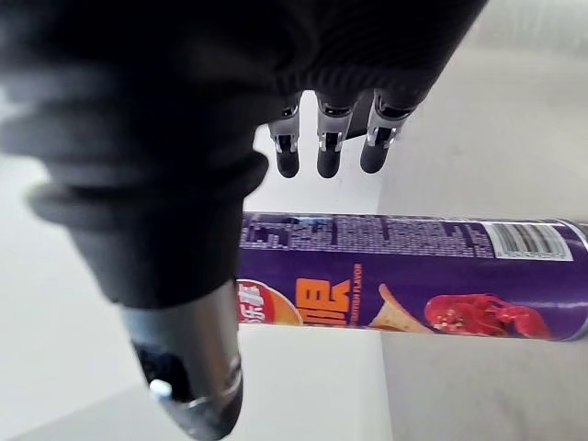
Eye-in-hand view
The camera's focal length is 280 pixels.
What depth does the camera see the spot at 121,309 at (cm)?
6.6 centimetres.

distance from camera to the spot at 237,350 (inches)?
3.3 inches.

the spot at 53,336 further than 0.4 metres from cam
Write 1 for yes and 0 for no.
1

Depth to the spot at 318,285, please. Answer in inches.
5.3 inches.

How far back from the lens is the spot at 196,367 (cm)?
7.4 centimetres.

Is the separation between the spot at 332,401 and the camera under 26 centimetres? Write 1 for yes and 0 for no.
0

